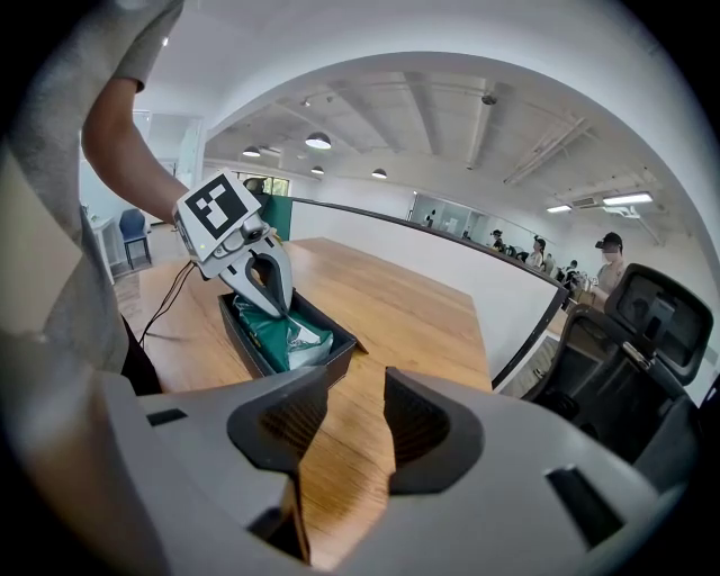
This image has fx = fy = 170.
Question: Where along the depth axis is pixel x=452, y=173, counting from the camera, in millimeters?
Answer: Estimated at 4678 millimeters.

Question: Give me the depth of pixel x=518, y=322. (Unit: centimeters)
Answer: That's 72.6 centimeters.

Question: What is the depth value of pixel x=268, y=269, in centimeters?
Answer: Its depth is about 23.9 centimeters.

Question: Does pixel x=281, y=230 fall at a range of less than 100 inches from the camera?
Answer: yes

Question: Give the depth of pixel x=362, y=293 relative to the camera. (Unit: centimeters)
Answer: It's 57.1 centimeters away.

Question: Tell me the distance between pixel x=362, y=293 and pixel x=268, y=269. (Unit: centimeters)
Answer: The distance is about 36.6 centimeters.

